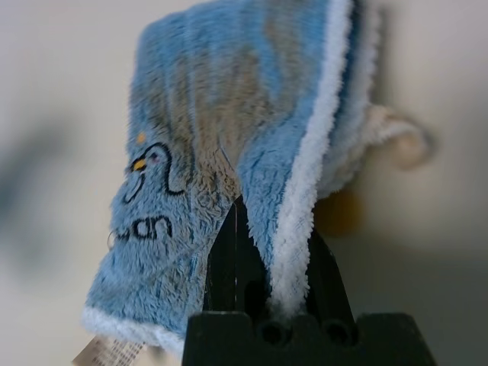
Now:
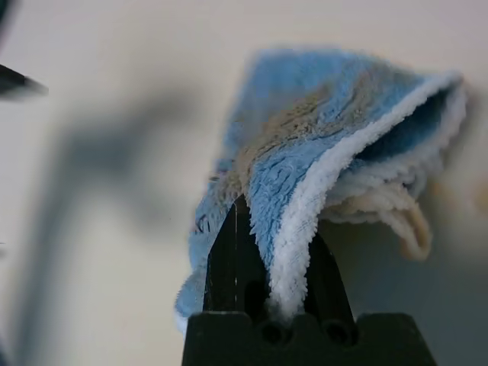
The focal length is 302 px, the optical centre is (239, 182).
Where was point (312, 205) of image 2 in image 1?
moved
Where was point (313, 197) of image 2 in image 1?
moved
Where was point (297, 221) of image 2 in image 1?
moved
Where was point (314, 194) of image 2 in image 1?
moved
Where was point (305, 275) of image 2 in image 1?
on the gripper
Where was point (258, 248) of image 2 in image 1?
on the gripper
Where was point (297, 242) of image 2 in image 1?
moved
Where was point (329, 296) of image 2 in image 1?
on the gripper
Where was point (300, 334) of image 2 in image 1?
on the gripper
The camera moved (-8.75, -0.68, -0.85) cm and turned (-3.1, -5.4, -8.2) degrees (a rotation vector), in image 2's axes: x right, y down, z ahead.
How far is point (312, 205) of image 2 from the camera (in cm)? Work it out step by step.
In image 1: it moved, so can't triangulate
Depth ~ 8.8 cm
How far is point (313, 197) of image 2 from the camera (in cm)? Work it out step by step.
In image 1: it moved, so can't triangulate
Depth ~ 8.9 cm
